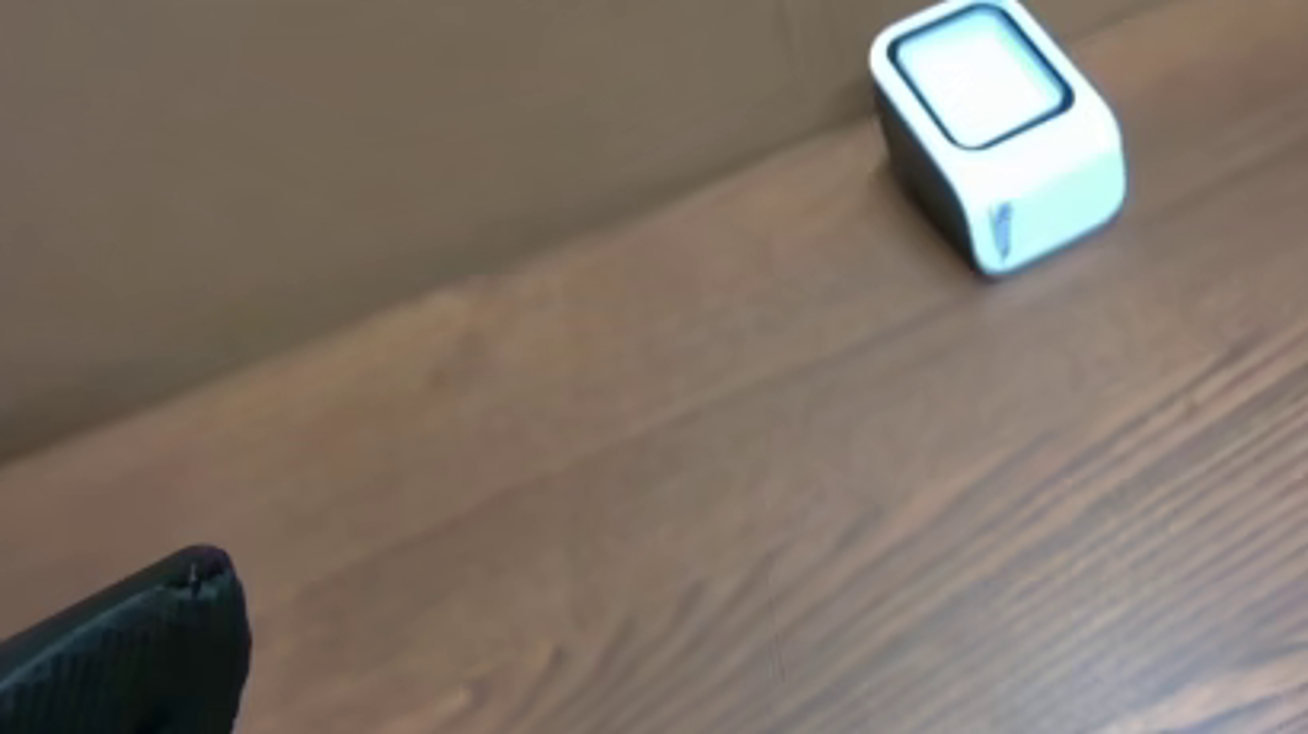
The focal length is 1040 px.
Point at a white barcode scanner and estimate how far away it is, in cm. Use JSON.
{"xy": [996, 122], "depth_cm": 51.0}
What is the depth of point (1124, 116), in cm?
59.8
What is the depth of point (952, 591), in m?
0.410
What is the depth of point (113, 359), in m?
0.607
